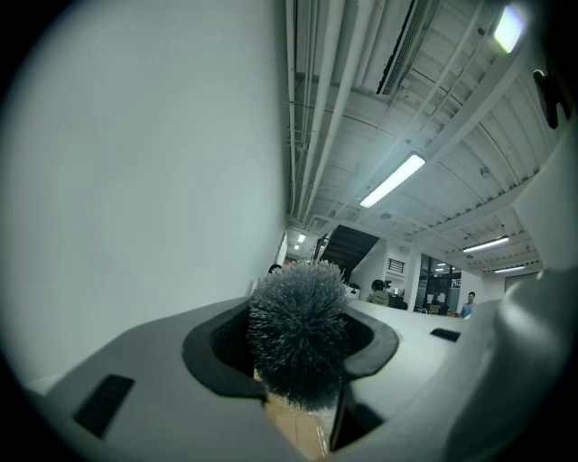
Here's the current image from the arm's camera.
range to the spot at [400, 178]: 4.0 feet.
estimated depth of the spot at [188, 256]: 1.7 feet.
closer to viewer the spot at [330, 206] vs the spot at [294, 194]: The spot at [294, 194].
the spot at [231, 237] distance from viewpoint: 3.0 feet.
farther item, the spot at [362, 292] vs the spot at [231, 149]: The spot at [362, 292].
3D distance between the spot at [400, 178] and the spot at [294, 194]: 5.1 feet.
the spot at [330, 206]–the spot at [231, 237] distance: 8.1 feet.
